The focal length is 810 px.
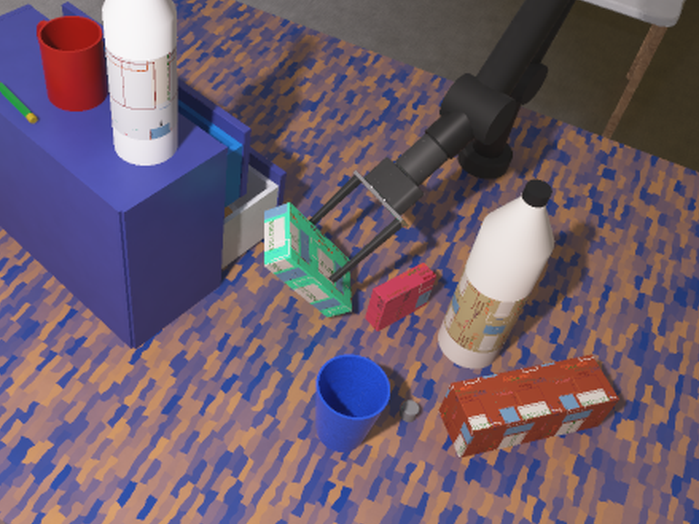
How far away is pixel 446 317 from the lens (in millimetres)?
1134

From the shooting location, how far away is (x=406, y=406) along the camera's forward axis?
3.508ft

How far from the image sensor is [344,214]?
130.3 cm

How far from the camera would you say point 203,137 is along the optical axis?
38.26 inches

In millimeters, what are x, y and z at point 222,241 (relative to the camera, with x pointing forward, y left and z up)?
(1097, 176, 28)

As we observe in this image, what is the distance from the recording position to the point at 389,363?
3.715ft

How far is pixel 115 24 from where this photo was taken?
0.79 m

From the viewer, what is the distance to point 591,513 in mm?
1039

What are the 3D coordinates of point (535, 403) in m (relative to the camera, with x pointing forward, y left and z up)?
(1.043, -0.230, -0.176)

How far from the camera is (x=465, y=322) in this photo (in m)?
1.09

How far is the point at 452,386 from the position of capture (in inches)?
40.95
